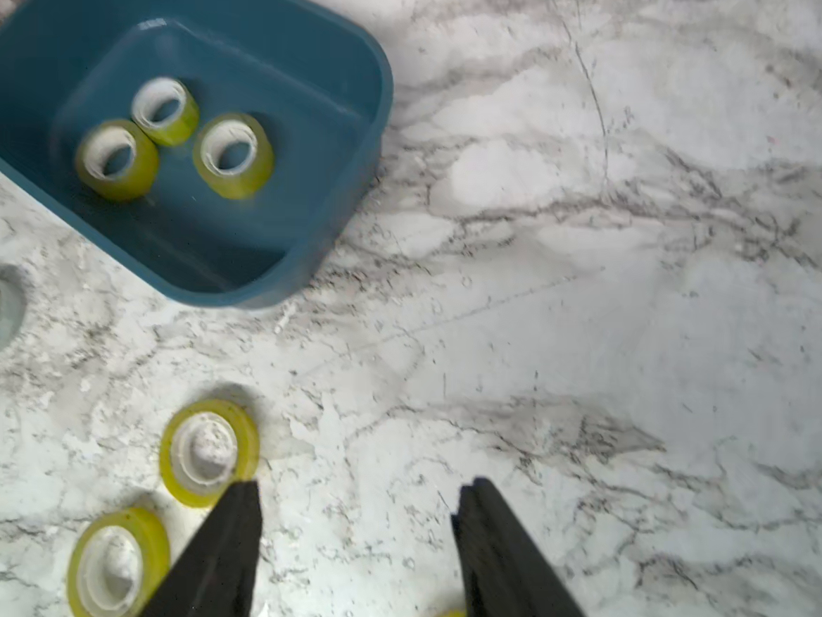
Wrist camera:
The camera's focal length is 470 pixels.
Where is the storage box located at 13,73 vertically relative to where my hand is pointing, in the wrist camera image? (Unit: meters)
Up: 0.044 meters.

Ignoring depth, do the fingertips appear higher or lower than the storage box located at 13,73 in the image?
Lower.

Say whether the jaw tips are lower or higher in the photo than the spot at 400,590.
Higher.

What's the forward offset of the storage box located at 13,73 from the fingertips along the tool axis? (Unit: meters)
0.259 meters.

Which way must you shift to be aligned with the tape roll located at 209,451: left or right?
Left.

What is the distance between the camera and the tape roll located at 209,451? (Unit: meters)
0.262 meters.

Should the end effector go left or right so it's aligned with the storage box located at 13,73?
Left.

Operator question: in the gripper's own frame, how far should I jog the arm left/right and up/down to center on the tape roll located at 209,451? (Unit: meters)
Left: 0.085 meters / down: 0.125 meters.

